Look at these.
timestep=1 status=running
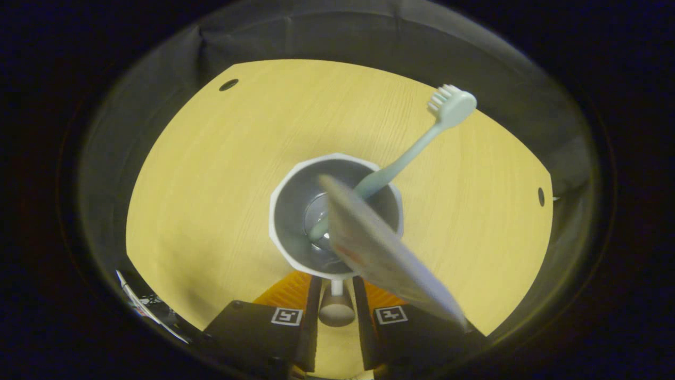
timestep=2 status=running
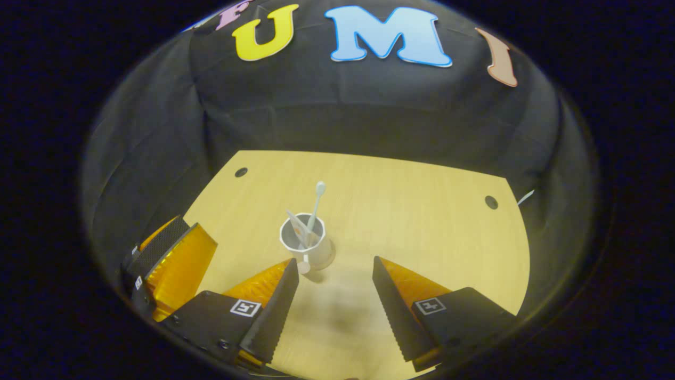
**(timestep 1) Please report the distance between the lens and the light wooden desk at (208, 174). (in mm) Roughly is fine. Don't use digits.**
Two hundred three millimetres.

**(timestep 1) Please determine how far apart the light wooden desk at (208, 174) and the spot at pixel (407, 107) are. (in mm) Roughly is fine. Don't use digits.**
Three hundred thirty-four millimetres.

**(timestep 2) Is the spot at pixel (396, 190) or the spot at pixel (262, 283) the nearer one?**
The spot at pixel (262, 283).

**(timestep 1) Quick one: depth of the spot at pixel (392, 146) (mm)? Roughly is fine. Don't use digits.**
Two hundred eleven millimetres.

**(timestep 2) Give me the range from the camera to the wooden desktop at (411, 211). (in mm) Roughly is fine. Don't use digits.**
Four hundred five millimetres.

